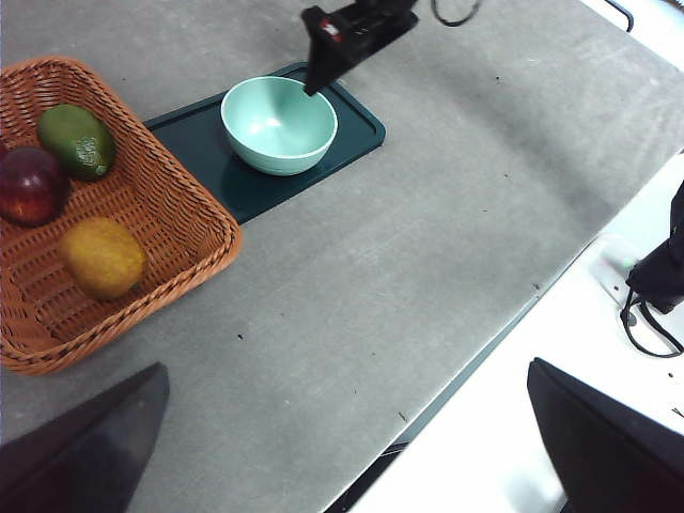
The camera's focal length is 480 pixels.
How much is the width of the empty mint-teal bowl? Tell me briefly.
Around 4.7 inches across.
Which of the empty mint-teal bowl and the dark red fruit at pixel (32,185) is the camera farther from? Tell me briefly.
The empty mint-teal bowl is further away.
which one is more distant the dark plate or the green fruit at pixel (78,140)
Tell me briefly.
The dark plate, by depth.
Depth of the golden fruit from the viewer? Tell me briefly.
The golden fruit sits about 15.2 inches away.
